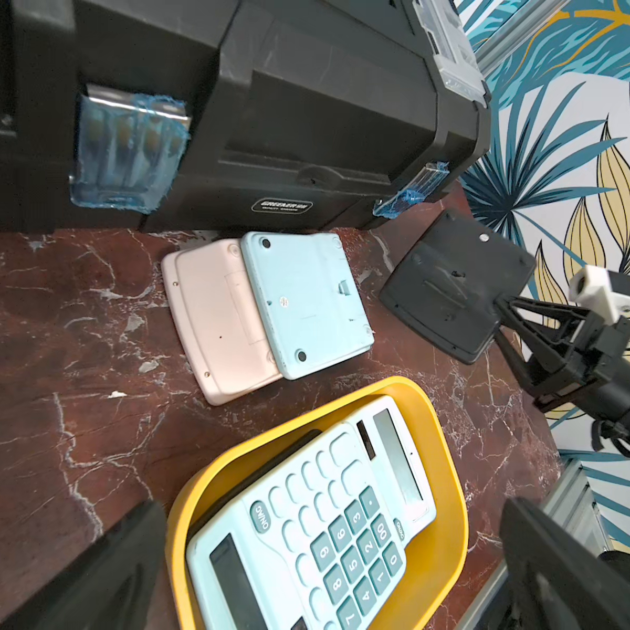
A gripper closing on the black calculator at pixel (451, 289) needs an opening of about 10.6 centimetres.
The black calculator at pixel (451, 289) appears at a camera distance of 37.5 centimetres.
